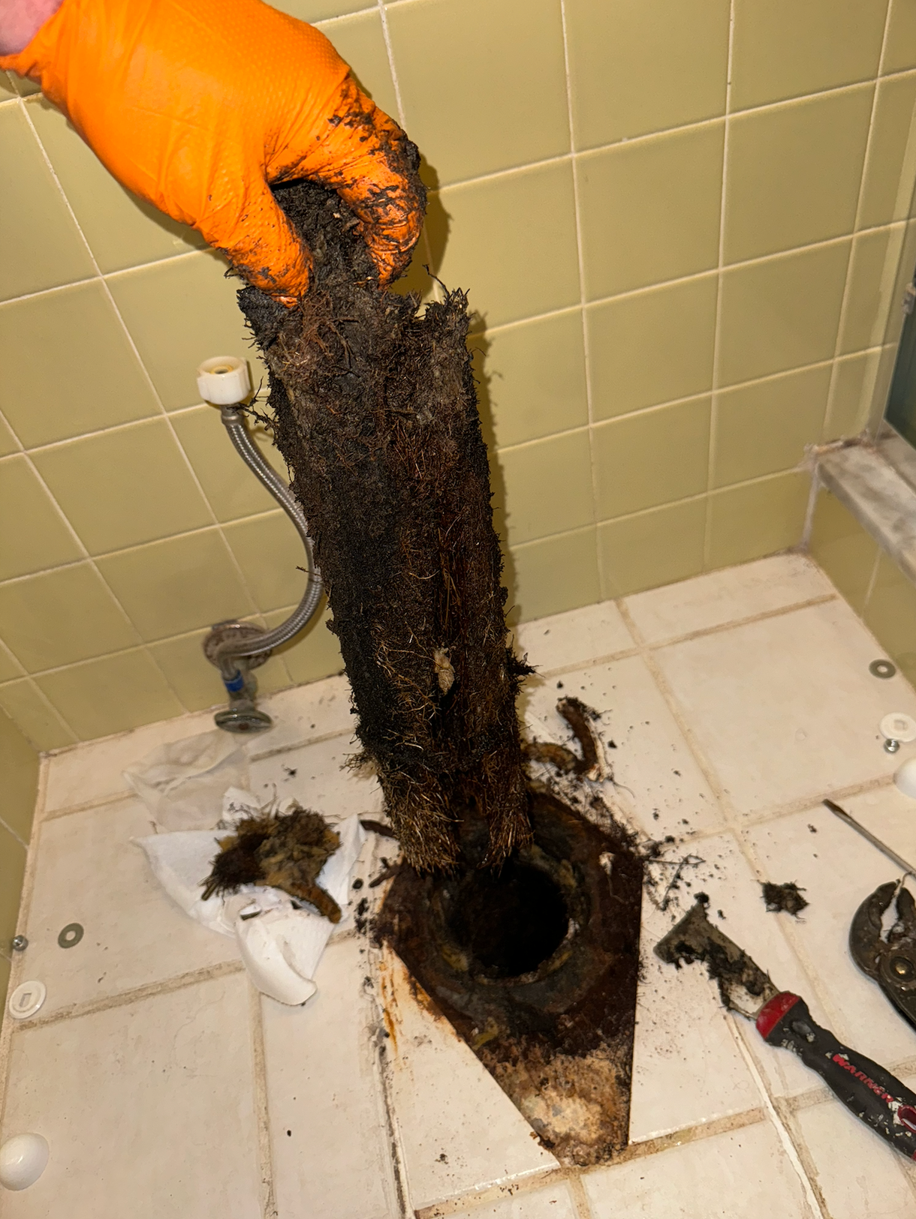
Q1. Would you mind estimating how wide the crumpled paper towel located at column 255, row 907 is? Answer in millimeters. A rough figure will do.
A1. Roughly 157 mm.

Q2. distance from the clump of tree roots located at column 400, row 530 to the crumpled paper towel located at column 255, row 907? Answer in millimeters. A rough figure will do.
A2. I get 356 mm.

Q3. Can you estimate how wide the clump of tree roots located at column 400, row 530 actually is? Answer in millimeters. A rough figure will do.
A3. Roughly 102 mm.

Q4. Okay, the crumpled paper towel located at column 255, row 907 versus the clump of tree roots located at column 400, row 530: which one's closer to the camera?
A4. Should be the clump of tree roots.

